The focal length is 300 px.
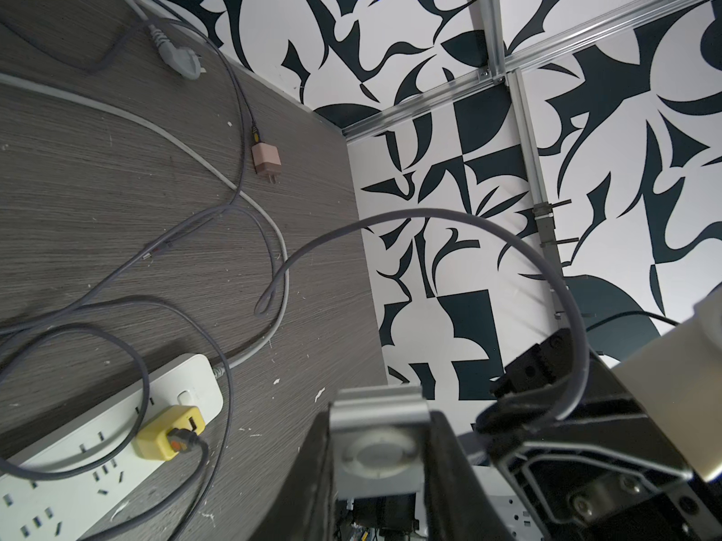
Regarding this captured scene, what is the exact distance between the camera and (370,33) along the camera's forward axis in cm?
55.3

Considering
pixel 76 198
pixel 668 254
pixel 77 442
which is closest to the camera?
pixel 77 442

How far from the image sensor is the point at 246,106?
1.732ft

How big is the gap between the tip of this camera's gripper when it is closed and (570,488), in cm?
9.9

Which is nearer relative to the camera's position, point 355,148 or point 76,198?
point 76,198

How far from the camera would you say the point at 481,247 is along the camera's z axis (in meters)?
0.76

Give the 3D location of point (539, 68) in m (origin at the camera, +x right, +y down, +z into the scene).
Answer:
(0.414, -0.437, 0.664)

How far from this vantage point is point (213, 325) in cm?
40.8

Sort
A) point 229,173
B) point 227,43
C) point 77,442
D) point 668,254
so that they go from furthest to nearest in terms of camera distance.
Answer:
point 668,254 → point 227,43 → point 229,173 → point 77,442

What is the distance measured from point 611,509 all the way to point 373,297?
2.593 ft

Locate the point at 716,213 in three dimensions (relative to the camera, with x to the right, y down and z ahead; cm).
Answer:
(69.1, -10.3, 54.8)

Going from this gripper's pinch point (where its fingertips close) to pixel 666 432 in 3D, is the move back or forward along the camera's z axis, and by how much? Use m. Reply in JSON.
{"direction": "forward", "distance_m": 0.028}

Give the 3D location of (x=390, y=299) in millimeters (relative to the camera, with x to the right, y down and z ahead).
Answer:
(90, 78, 885)

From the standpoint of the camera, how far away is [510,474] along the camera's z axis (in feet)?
0.40

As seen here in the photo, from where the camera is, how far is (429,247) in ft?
2.69

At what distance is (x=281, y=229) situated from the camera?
0.56 metres

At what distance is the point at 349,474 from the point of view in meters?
0.08

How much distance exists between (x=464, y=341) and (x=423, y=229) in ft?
0.98

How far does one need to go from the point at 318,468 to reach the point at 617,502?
0.14 metres

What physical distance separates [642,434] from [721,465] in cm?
3.5

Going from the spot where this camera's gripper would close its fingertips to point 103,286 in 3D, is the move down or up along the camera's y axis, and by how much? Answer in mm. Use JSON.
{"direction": "up", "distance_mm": 33}

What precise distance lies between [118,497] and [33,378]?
0.382 feet

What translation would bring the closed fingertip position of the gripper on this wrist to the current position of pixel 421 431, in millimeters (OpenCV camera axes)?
(10, -10, -21)

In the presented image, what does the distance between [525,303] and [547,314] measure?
0.172 ft

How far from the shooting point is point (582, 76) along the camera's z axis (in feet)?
2.06

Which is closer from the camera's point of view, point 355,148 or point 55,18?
point 55,18

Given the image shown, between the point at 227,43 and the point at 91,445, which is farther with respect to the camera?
the point at 227,43
